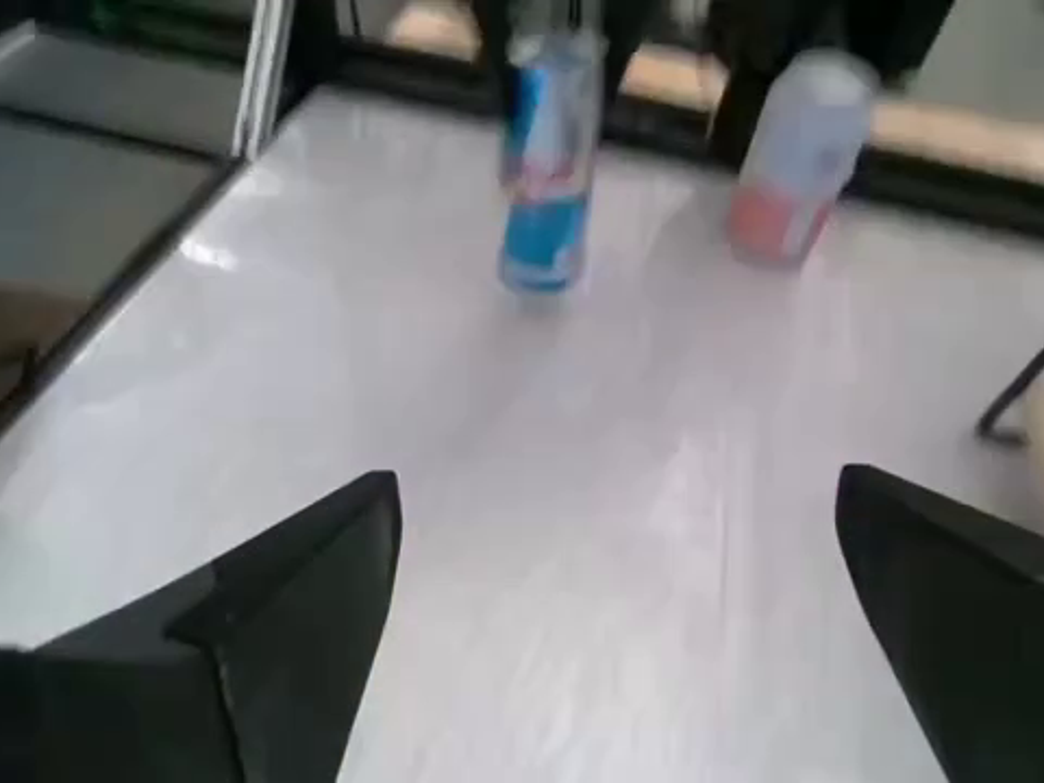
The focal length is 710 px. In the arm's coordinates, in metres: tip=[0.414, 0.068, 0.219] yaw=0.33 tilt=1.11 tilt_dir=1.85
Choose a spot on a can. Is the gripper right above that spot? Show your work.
Can: pixel (814, 118)
Going straight down, the gripper lands: below the image
Offset right in the image ≈ 0.152 m
Offset up in the image ≈ 0.340 m
Image right, in the arm's axes = (cos(yaw), sin(yaw)) = (cos(0.33), sin(0.33)) = (0.946, 0.324)
Image up, in the arm's axes = (-sin(yaw), cos(yaw)) = (-0.324, 0.946)
Move = offset right × image right + offset up × image up = 0.152 × (0.946, 0.324) + 0.340 × (-0.324, 0.946) = (0.034, 0.371) m
Goal = tip + move = (0.414, 0.068) + (0.034, 0.371) = (0.448, 0.439) m
Distance to move = √(0.034² + 0.371²) = 0.373 m
Lined up (within 0.02 m)? 0.373 ≥ 0.02, so no
